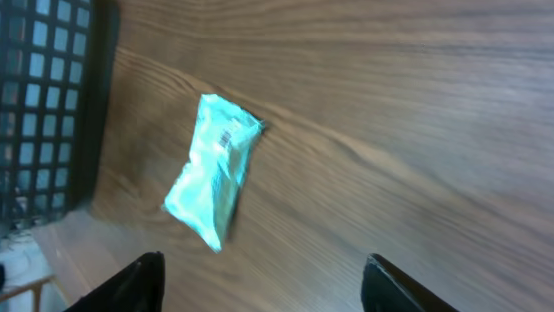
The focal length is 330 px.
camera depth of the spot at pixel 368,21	24.2 cm.
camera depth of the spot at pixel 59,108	41.2 cm.
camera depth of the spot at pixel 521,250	19.0 cm.
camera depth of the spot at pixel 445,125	21.3 cm.
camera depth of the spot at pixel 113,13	44.3 cm.
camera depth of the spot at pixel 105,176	46.8 cm.
